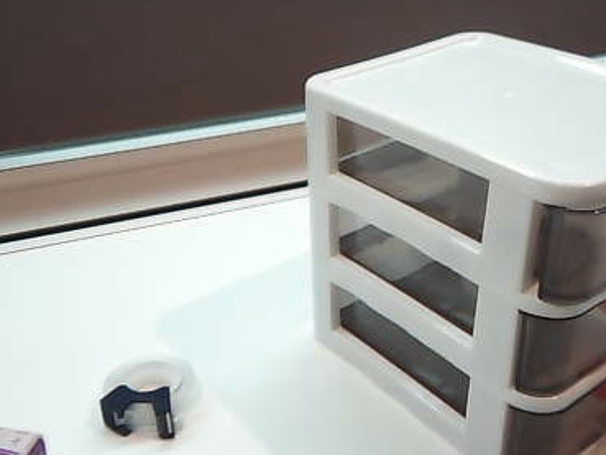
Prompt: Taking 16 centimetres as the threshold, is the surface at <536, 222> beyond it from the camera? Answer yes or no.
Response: Yes

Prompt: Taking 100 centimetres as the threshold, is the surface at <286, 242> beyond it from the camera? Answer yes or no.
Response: No

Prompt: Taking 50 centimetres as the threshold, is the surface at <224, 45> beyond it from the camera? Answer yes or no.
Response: Yes

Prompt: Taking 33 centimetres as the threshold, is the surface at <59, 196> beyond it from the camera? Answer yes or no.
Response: Yes

